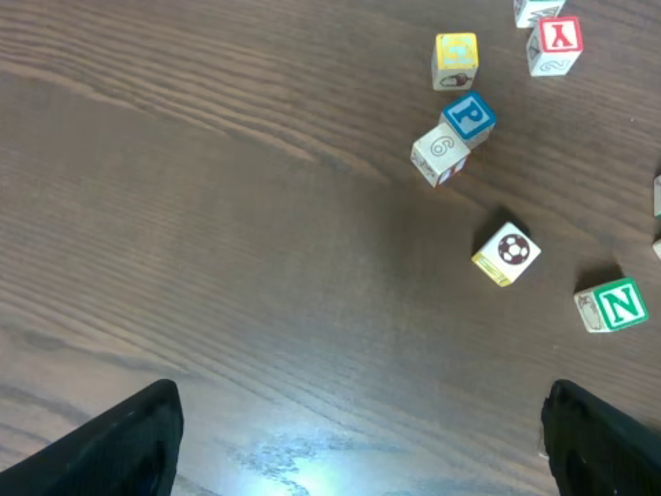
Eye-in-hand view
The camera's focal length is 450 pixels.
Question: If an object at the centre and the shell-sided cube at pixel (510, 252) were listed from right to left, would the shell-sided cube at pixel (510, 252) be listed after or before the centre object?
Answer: Before.

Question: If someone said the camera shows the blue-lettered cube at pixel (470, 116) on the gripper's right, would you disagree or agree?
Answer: Agree.

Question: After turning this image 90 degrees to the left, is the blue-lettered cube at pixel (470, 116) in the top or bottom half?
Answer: Top.

